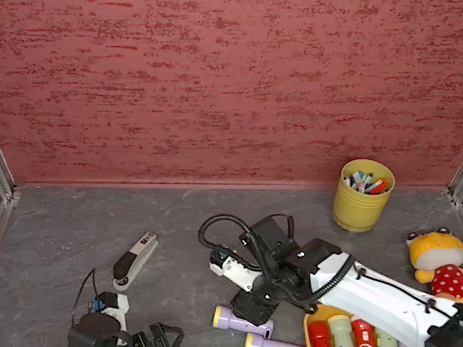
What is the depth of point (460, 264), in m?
1.022
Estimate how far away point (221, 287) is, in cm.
104.5
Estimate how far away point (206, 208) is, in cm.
119.9
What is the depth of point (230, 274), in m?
0.827
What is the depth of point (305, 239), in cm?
113.2
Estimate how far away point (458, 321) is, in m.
0.522
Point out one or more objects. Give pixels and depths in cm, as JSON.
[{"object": "yellow-green pen cup", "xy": [363, 190], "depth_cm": 105.0}, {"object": "grey white stapler", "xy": [144, 248], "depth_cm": 106.7}]
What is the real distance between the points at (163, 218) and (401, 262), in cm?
57.3
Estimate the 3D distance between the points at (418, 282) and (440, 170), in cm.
36.3
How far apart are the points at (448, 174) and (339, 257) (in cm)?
76.5
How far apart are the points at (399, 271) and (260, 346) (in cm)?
39.5
